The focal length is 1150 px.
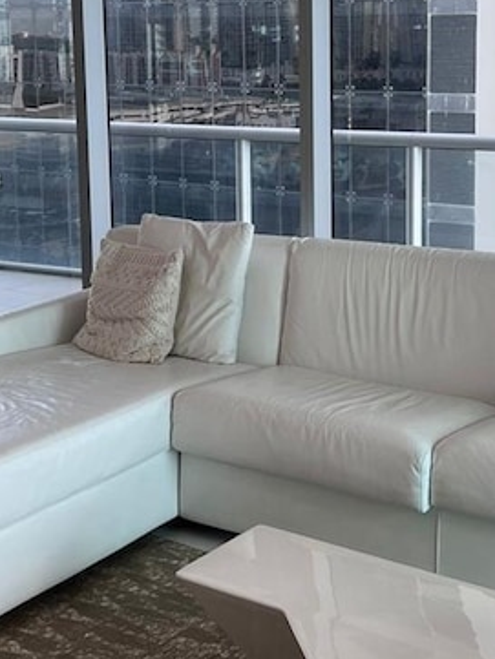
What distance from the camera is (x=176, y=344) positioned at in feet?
12.8

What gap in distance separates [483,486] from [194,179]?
7.52 feet

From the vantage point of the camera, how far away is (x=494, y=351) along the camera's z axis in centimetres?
348

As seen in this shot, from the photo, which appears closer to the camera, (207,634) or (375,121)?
(207,634)

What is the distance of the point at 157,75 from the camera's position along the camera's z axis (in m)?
4.72

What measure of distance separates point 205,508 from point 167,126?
184 cm

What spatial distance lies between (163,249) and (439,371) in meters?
1.09

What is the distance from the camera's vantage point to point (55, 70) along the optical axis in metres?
4.98

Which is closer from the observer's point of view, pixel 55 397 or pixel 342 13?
pixel 55 397

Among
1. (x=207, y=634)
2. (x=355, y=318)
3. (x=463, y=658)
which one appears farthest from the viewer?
(x=355, y=318)

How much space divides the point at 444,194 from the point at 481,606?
2.23 meters

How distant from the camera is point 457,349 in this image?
3.54 m

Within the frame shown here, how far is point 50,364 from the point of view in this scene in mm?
3808

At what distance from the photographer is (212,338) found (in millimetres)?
3865

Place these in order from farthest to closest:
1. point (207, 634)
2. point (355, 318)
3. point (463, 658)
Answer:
point (355, 318) → point (207, 634) → point (463, 658)

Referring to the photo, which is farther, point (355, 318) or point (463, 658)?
point (355, 318)

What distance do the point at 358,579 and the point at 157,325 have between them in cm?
151

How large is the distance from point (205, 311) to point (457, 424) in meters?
1.05

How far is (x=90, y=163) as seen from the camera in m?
4.80

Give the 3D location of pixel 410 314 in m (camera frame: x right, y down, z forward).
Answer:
(0.52, -0.05, 3.66)

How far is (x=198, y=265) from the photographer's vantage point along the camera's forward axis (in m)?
3.94

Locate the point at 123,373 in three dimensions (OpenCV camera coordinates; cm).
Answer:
(-39, 13, 371)

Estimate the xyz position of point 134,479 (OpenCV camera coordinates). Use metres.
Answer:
(-0.32, 0.42, 3.44)
